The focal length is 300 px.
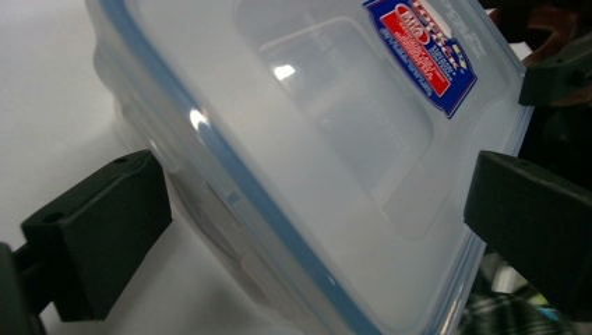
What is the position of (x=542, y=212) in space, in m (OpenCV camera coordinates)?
(0.057, 0.010, 0.070)

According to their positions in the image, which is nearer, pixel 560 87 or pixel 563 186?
pixel 563 186

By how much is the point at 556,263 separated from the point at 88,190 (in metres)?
0.102

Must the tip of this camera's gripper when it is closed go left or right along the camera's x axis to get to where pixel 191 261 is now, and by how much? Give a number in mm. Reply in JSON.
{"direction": "left", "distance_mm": 44}

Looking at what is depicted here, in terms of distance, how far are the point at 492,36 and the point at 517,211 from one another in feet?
0.397

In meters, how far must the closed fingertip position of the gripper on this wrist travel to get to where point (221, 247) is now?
0.050

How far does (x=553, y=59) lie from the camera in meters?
0.141

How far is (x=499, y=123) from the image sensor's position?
136 mm

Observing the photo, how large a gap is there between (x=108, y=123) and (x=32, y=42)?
1.57 inches

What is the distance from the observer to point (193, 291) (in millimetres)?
111

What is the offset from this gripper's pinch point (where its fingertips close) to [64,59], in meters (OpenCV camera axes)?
(-0.095, -0.037, 0.009)

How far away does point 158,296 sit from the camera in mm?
105

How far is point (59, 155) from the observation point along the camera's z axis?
10.5 cm

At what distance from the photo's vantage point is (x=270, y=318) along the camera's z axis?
0.402ft

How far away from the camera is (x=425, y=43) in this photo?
0.400ft

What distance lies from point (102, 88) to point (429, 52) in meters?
0.132

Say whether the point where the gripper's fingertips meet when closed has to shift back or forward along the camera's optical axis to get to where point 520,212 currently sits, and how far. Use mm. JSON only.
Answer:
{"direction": "back", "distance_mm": 33}

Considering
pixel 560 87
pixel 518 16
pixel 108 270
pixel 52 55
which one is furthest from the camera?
pixel 518 16

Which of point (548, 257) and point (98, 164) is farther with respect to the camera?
point (98, 164)

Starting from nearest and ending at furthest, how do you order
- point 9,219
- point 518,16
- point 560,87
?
point 9,219, point 560,87, point 518,16

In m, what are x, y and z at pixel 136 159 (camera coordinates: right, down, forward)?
(-0.039, -0.002, 0.074)

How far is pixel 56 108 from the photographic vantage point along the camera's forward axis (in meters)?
0.109

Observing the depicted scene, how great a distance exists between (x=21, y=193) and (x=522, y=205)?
145 millimetres

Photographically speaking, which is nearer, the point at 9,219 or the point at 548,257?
the point at 548,257

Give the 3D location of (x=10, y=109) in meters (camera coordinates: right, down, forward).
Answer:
(-0.097, -0.020, 0.102)

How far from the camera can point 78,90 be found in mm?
115
